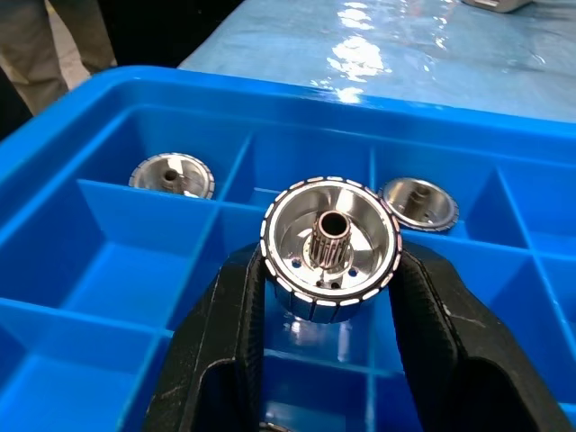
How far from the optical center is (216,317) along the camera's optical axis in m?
0.067

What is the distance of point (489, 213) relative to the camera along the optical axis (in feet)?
0.473

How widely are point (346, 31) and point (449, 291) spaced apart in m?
0.369

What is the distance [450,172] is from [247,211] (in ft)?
0.283

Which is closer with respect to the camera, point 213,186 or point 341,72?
point 213,186

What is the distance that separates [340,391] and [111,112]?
135 mm

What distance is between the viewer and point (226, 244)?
0.441ft

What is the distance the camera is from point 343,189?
9.6cm

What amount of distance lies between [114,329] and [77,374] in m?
0.036

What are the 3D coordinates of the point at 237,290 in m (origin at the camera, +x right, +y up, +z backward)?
(-0.010, -0.015, -0.073)

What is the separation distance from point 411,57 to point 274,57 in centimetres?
12.9

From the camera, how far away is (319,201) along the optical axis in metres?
0.099

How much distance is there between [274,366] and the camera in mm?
98

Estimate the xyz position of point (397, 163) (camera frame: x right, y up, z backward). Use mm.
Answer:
(47, 23, -148)

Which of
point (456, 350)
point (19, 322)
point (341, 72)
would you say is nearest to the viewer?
point (456, 350)

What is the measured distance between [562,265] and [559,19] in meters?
0.504

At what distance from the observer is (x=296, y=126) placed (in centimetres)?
14.4

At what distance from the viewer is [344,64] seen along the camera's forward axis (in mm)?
302

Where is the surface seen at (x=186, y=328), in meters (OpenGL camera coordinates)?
(-0.018, -0.020, -0.065)

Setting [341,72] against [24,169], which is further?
[341,72]

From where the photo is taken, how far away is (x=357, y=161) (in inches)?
5.92

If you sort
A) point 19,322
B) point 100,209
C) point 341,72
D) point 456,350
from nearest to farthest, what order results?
point 456,350 < point 19,322 < point 100,209 < point 341,72
